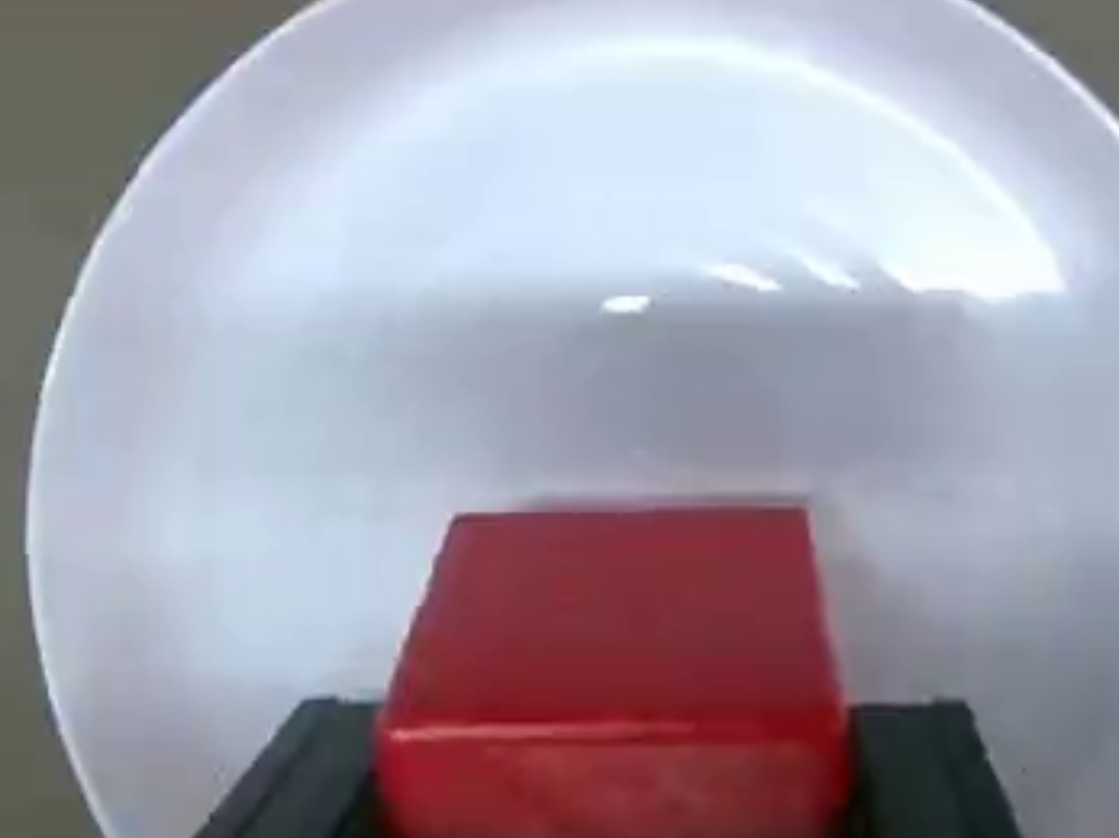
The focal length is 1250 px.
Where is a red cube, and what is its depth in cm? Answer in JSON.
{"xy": [617, 726], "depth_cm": 12.5}
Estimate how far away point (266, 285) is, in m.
0.199
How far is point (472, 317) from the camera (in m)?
0.197
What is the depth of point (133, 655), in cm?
19.9
